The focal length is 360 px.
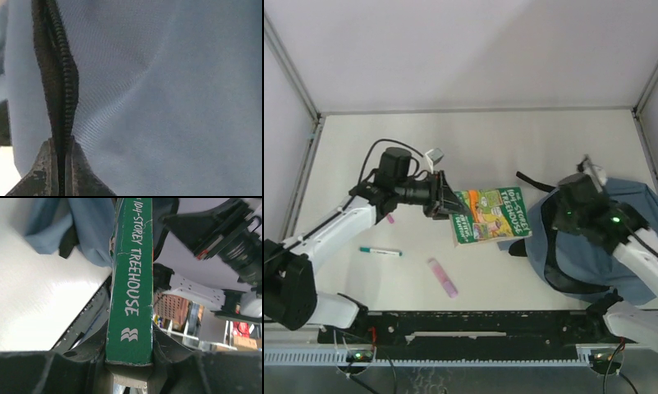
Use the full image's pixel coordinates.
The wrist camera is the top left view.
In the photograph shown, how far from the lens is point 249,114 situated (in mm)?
244

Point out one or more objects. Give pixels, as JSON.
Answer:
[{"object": "black zip", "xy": [60, 55]}]

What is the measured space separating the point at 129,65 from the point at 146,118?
3.6 centimetres

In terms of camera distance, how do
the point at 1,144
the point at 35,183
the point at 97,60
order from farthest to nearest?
the point at 1,144 > the point at 97,60 > the point at 35,183

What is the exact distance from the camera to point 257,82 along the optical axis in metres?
0.242

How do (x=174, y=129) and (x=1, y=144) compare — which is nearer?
(x=174, y=129)

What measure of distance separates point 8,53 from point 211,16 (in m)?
0.137

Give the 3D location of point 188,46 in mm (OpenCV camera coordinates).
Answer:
(34, -32, 237)

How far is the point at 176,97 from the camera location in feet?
0.792

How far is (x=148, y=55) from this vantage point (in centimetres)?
23.5

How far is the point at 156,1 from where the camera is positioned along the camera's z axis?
231mm

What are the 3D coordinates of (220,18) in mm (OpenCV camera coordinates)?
(53, -48, 234)

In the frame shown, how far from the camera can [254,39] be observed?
0.237 meters

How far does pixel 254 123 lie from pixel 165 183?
6.8 centimetres

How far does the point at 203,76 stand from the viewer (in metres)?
0.240

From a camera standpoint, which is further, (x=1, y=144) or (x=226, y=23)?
(x=1, y=144)

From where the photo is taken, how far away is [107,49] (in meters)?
0.232
